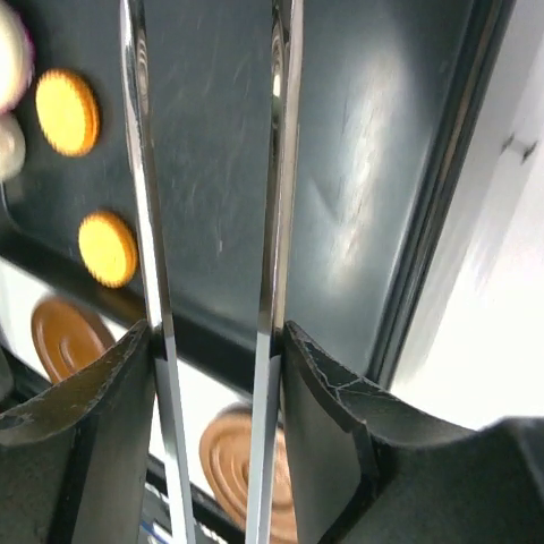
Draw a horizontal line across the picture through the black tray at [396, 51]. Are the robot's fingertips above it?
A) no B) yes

A

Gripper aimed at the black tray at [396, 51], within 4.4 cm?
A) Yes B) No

B

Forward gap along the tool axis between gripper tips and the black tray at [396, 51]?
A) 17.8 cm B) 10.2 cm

B

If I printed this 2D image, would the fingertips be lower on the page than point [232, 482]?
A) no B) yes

A

